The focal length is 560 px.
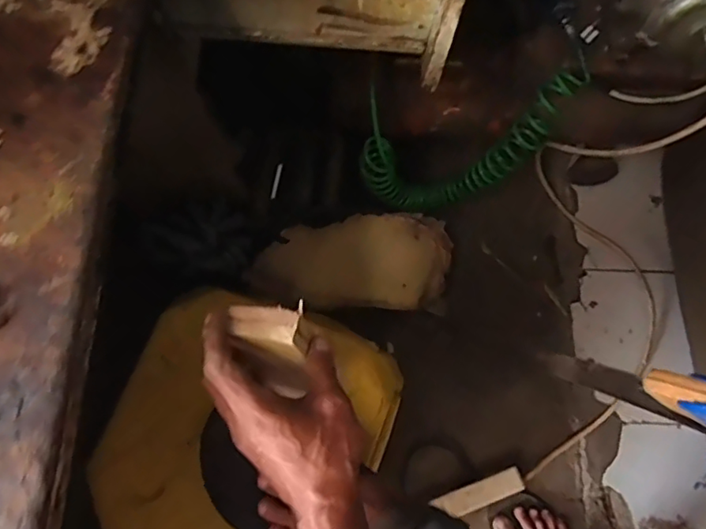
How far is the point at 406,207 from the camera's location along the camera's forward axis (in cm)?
105.6

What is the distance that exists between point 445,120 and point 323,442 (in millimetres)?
717

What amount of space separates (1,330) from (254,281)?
0.545 metres

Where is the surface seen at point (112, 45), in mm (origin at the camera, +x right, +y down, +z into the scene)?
(-172, -157, 398)

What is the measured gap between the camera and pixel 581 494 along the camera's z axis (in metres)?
0.998

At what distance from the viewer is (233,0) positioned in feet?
1.687

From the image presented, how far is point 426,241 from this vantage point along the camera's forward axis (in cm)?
102.7

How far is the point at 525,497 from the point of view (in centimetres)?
98.3

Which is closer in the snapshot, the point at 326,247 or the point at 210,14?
the point at 210,14

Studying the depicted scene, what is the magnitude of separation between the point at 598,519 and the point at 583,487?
57 millimetres

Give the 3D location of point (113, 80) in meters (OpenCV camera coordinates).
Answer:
(-0.169, -0.130, 0.393)

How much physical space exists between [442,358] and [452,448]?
0.528 ft

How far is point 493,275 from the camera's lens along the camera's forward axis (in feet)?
3.608

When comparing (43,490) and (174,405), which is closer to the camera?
(43,490)

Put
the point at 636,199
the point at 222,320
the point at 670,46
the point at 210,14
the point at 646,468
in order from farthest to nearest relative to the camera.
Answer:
the point at 636,199 → the point at 646,468 → the point at 670,46 → the point at 210,14 → the point at 222,320

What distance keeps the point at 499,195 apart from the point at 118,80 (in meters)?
0.865

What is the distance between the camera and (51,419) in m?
0.332

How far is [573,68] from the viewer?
35.55 inches

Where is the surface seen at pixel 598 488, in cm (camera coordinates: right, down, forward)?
(44.4, 40.6, 100.7)

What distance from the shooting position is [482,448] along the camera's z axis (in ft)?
3.307

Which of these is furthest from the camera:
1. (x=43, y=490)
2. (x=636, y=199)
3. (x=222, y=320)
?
(x=636, y=199)

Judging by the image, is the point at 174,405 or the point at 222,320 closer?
the point at 222,320

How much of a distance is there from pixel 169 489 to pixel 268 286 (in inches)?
15.32
